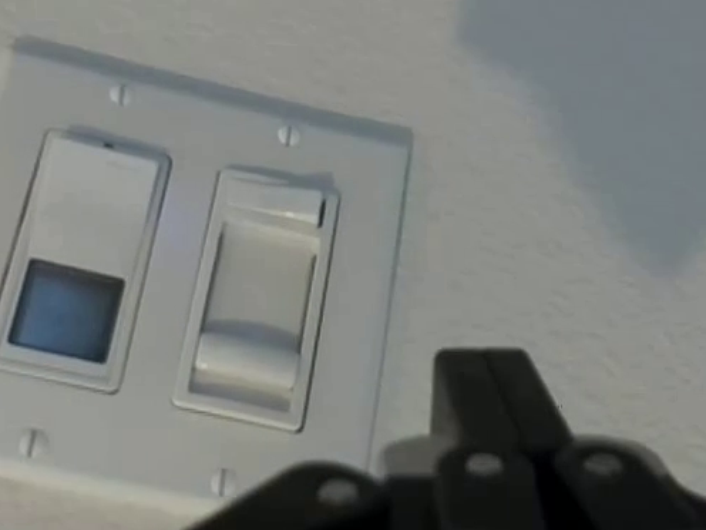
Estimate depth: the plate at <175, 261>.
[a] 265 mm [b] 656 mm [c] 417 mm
a
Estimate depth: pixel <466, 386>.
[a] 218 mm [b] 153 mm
b
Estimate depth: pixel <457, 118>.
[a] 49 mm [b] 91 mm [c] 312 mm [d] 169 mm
c
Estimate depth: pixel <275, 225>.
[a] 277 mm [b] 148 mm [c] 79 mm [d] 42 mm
a
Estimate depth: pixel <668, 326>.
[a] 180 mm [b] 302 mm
b
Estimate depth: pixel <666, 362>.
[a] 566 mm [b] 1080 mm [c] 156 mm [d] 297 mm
d
